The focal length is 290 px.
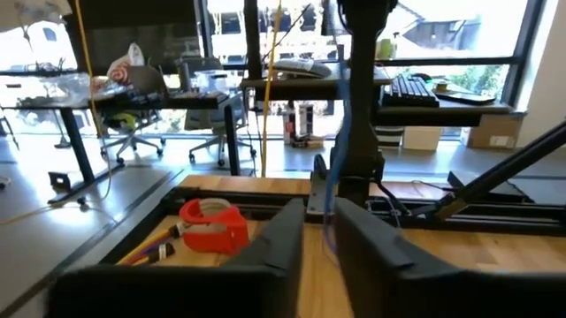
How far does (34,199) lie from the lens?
2.567m

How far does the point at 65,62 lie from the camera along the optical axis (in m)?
3.452

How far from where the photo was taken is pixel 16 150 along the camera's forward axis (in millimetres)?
3747

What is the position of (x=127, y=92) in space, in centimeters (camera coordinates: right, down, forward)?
(-118.6, -52.3, 213.7)

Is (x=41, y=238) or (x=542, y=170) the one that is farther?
(x=542, y=170)

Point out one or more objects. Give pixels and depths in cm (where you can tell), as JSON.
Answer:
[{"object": "red roll", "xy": [213, 229], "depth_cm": 45.6}, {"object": "cord", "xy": [327, 231]}]

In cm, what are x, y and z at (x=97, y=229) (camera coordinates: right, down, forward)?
(-139.4, 50.1, 210.4)

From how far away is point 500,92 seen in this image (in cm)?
327.3

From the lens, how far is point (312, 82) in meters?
0.926

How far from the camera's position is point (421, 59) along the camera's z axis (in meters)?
3.315

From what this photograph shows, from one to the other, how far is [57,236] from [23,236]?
10.01 inches

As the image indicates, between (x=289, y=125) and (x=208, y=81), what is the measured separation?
1564mm

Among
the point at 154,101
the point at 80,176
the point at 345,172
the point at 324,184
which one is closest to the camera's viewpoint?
the point at 345,172

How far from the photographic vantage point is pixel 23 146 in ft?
12.683

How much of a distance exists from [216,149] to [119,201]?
135.9 centimetres

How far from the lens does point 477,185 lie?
47.9 centimetres

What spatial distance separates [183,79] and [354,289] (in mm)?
2318

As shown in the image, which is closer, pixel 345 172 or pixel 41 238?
pixel 345 172
